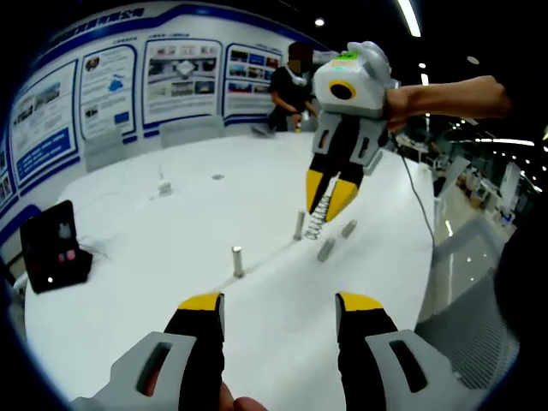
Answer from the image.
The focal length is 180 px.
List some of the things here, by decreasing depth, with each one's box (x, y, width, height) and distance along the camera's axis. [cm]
wall poster: [223, 45, 60, 73]; 189.8 cm
gray mesh chair: [159, 116, 65, 32]; 91.4 cm
silver metal cylinder: [342, 219, 15, 20]; 35.8 cm
silver metal cylinder: [293, 211, 12, 30]; 32.4 cm
silver metal cylinder: [317, 237, 19, 25]; 30.1 cm
silver metal cylinder: [232, 246, 13, 32]; 21.7 cm

